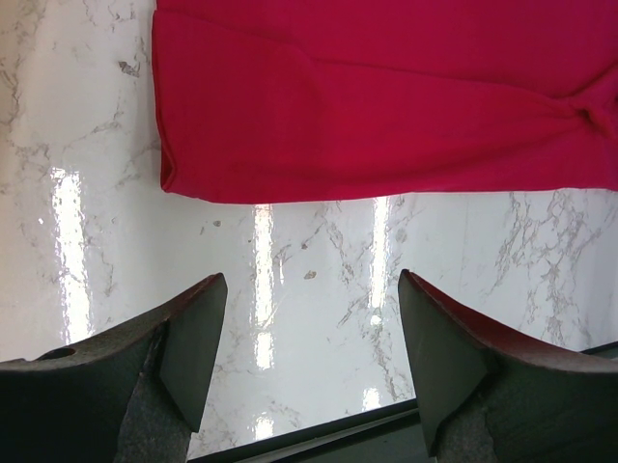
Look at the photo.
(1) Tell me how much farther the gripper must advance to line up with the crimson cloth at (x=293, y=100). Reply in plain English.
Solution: The forward distance from the fingertips along the approach axis to the crimson cloth at (x=293, y=100) is 16.7 cm.
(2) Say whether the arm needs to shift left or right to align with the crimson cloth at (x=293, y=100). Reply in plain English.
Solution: Relative to the gripper, the crimson cloth at (x=293, y=100) is on the left.
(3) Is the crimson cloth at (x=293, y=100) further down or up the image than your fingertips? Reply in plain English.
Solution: The crimson cloth at (x=293, y=100) is further up in the image.
